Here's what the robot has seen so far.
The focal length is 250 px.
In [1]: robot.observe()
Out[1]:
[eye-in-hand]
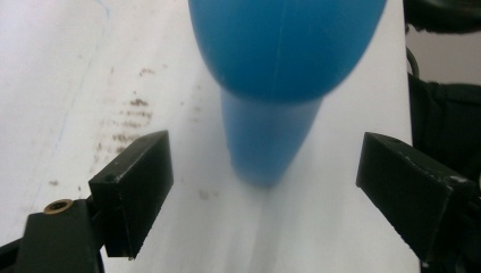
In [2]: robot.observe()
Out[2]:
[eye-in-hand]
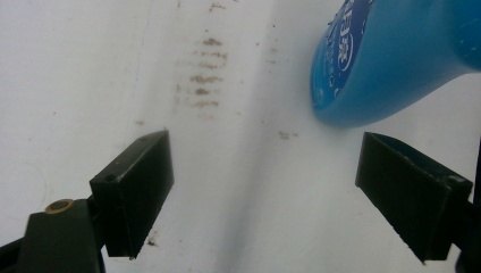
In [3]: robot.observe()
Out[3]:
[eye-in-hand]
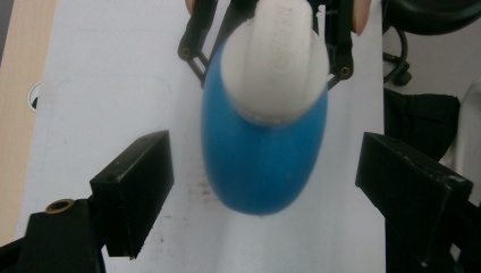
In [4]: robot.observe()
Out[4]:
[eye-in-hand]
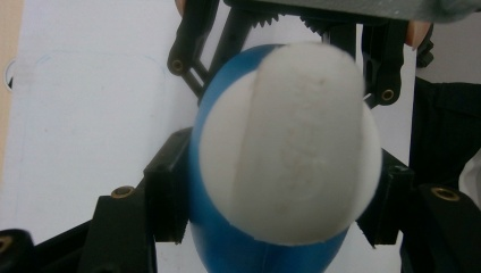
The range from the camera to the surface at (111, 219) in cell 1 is 7.0 centimeters.
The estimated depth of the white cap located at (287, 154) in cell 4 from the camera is 6.0 centimeters.
